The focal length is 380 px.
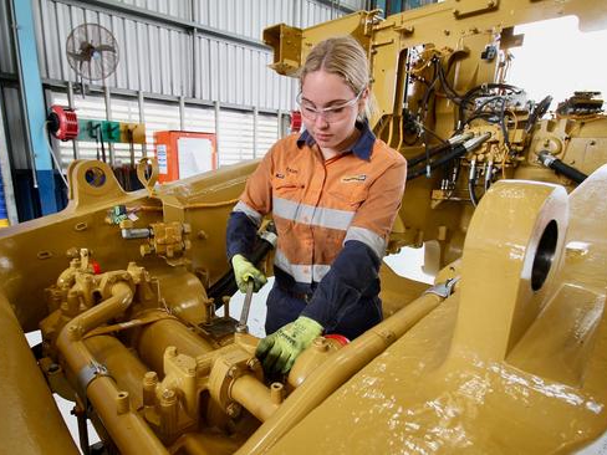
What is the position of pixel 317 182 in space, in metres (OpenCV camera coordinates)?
(0.05, -0.17, 1.38)

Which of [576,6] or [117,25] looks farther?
[117,25]

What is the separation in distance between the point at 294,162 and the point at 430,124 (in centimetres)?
225

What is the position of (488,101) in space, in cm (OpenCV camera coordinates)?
(135, -93, 283)

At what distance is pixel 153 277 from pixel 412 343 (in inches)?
52.9

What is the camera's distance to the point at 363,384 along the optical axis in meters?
0.57

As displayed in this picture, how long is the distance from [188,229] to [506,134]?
2.19 metres

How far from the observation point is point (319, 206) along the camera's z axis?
1379 mm

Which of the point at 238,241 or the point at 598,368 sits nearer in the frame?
the point at 598,368

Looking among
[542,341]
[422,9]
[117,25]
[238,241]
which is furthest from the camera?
[117,25]

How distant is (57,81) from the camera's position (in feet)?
17.3

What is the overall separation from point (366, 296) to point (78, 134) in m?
5.20

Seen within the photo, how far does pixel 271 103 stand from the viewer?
808 centimetres

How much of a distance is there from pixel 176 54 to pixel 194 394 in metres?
6.77

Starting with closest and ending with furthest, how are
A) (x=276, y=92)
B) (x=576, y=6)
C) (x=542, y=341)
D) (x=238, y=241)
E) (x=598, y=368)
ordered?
(x=598, y=368) → (x=542, y=341) → (x=238, y=241) → (x=576, y=6) → (x=276, y=92)

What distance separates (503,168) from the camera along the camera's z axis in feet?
8.82

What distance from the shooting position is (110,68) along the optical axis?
485 cm

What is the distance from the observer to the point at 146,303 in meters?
1.50

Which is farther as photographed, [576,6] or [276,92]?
[276,92]

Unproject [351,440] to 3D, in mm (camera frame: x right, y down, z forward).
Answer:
(61, 275, 491)

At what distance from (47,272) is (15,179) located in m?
4.46

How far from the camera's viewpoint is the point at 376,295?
1544 mm

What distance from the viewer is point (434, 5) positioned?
105 inches
